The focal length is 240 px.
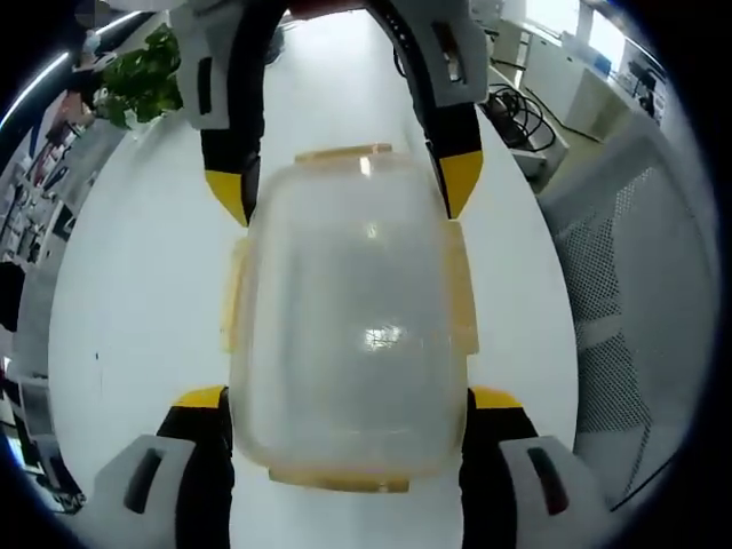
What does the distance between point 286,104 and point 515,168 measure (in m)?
0.344

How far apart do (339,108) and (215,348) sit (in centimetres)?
32.8

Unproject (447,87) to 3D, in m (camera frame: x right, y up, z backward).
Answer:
(0.031, 0.068, -0.063)

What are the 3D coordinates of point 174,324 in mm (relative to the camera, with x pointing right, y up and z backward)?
(-199, -51, -199)

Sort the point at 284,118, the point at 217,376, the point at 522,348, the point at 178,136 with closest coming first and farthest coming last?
the point at 522,348 → the point at 217,376 → the point at 284,118 → the point at 178,136

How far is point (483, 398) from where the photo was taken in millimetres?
89

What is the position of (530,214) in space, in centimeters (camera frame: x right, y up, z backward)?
(16.2, 6.0, -18.4)

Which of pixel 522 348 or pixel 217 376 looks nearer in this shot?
pixel 522 348

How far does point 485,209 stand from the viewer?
0.630 ft

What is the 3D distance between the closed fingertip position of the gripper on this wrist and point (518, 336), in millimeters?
127

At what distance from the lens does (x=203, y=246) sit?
0.225 meters

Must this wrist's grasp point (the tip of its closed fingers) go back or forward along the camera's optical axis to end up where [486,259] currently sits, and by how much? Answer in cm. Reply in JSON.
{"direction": "forward", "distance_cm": 5.3}

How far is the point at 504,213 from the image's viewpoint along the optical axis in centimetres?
18.8

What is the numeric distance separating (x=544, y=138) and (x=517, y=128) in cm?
6.3

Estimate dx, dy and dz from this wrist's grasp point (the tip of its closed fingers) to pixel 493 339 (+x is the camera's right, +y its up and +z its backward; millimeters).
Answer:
(101, 5, -31)

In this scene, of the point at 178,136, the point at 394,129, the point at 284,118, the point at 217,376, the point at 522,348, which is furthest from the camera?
the point at 178,136

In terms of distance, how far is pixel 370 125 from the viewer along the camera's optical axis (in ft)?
0.824

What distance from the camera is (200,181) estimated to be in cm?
27.0

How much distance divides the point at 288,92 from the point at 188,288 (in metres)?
0.365

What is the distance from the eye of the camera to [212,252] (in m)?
0.219

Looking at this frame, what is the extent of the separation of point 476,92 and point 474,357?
0.161m

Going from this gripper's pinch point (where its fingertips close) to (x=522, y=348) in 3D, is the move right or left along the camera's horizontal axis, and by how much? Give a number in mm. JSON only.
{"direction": "right", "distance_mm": 126}

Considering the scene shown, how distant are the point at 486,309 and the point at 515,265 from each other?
1.87 inches

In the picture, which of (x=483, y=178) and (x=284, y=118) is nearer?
(x=483, y=178)

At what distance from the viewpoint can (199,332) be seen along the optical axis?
0.191 meters

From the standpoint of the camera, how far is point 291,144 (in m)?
0.258

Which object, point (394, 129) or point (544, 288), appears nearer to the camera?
point (544, 288)
